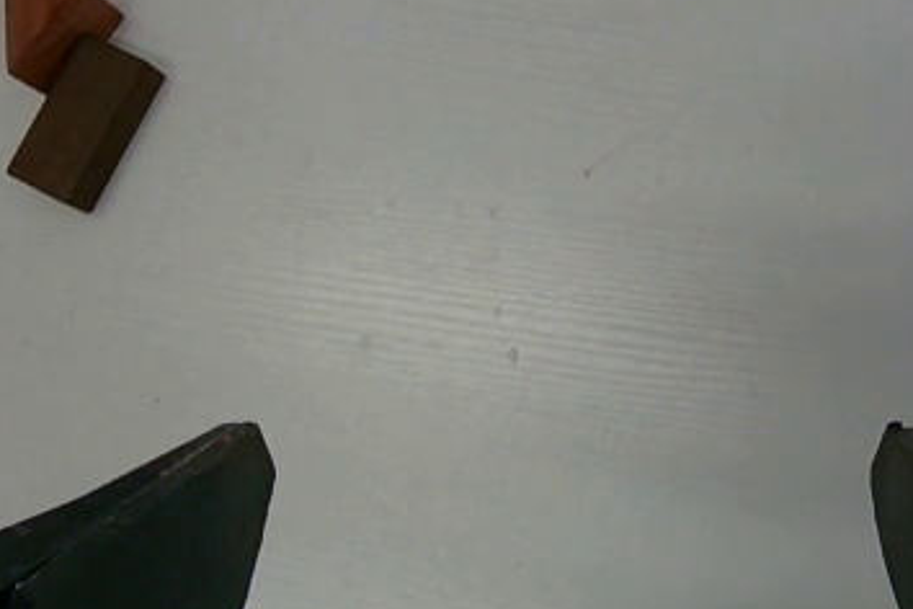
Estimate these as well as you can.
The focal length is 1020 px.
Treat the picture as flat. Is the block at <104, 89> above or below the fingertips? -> above
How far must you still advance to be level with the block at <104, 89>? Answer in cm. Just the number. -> 21.6
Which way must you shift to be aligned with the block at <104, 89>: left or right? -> left
